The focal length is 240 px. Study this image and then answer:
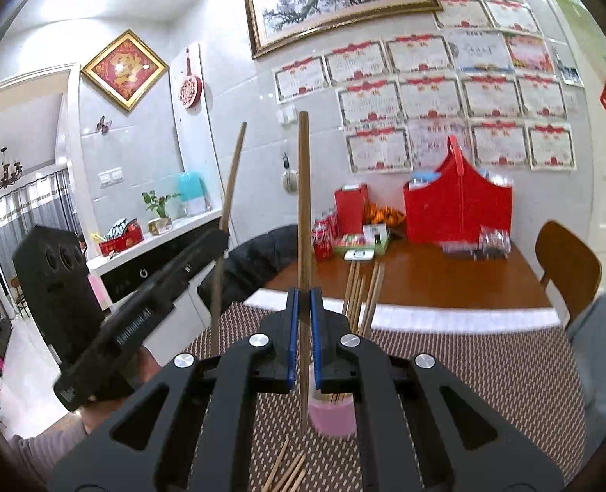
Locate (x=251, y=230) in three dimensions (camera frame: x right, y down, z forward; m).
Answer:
(-0.316, -0.091, 1.448)

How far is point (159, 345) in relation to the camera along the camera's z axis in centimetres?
104.6

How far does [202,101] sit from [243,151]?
1.525 feet

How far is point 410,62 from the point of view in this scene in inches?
26.90

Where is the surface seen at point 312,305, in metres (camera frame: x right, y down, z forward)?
(0.004, 0.026, 0.105)

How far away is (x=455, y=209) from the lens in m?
0.683

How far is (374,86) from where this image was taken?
0.806 meters

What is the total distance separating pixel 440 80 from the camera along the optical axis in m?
0.663

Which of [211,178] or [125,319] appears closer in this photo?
[125,319]

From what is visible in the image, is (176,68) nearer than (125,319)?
No

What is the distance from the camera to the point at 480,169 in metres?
0.736

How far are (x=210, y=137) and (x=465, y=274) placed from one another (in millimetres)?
1454

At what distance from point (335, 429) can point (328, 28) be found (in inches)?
51.45

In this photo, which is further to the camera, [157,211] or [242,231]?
[242,231]

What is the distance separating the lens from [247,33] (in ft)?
2.986

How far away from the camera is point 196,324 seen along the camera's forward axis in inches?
49.77

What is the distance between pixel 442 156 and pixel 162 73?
1.821 meters

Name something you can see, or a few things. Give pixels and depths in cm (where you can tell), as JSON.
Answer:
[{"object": "woven placemat", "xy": [478, 368], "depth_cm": 28.9}, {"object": "dark wooden chopstick", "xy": [304, 196]}, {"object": "wooden chair", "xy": [568, 266]}, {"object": "red box", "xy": [352, 208], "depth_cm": 93.8}, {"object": "red basket", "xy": [457, 212], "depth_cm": 68.3}, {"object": "brown table", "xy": [439, 278], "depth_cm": 58.0}]
